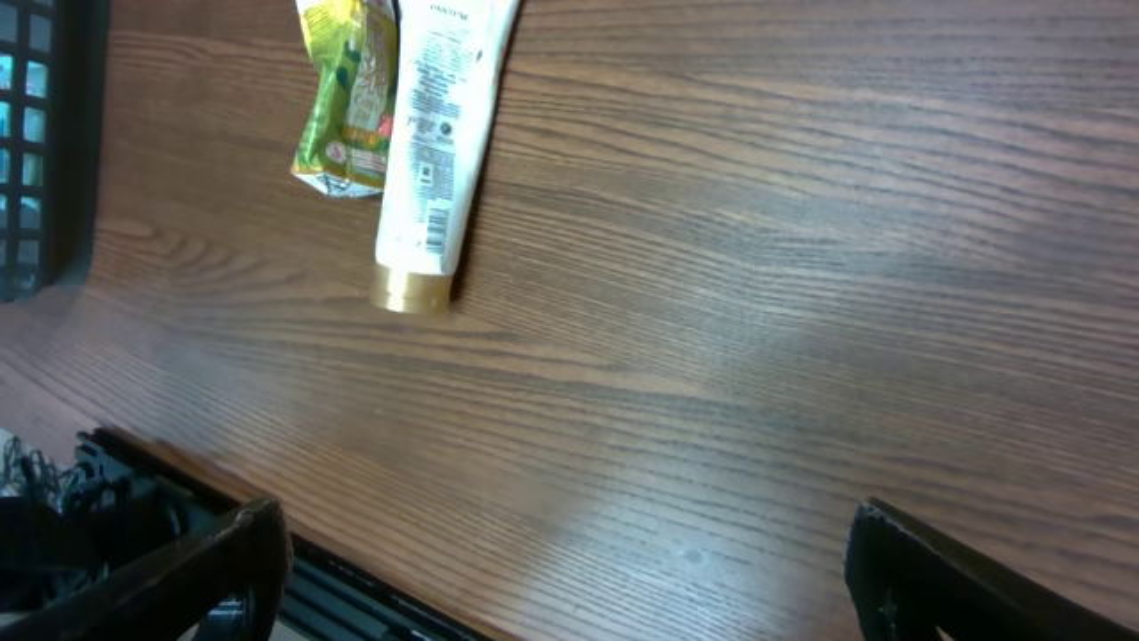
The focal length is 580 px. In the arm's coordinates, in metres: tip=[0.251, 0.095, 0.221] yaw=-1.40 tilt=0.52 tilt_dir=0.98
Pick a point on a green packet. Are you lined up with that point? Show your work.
Green packet: at (353, 98)
Where the gripper would land: (733, 355)
Gap right in the picture ~ -0.223 m
Gap up in the picture ~ 0.147 m
Picture right, in the arm's axes = (cos(yaw), sin(yaw)) = (cos(-1.40), sin(-1.40)) = (0.170, -0.985)
Picture up, in the arm's axes = (-sin(yaw), cos(yaw)) = (0.985, 0.170)
Move = gap right * picture right + gap up * picture up = -0.223 * (0.170, -0.985) + 0.147 * (0.985, 0.170) = (0.107, 0.245) m
Goal = tip + move = (0.251, 0.095) + (0.107, 0.245) = (0.358, 0.340) m
Distance to move = sqrt(0.107**2 + 0.245**2) = 0.267 m
Lined up (within 0.02 m)? 0.267 >= 0.02, so no
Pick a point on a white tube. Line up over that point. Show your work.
White tube: at (452, 29)
Where the gripper would land: (733, 355)
Gap right in the picture ~ -0.154 m
Gap up in the picture ~ 0.179 m
Picture right, in the arm's axes = (cos(yaw), sin(yaw)) = (cos(-1.40), sin(-1.40)) = (0.170, -0.985)
Picture up, in the arm's axes = (-sin(yaw), cos(yaw)) = (0.985, 0.170)
Move = gap right * picture right + gap up * picture up = -0.154 * (0.170, -0.985) + 0.179 * (0.985, 0.170) = (0.150, 0.182) m
Goal = tip + move = (0.251, 0.095) + (0.150, 0.182) = (0.401, 0.277) m
Distance to move = sqrt(0.150**2 + 0.182**2) = 0.236 m
Lined up already (within 0.02 m)? 0.236 >= 0.02, so no
